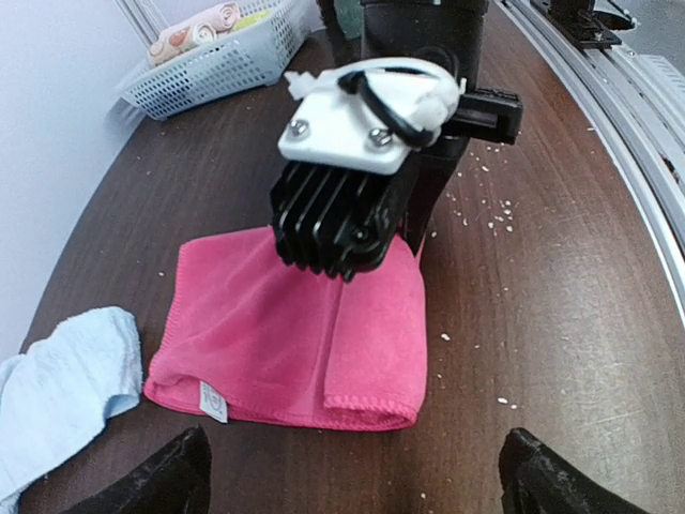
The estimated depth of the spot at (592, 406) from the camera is 0.15 meters.
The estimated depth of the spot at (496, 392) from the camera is 0.18 meters.
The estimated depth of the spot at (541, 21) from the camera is 0.38 meters.
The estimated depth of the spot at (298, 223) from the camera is 0.09 meters.
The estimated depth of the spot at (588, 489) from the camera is 0.06 meters.
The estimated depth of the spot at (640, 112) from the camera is 0.25 meters.
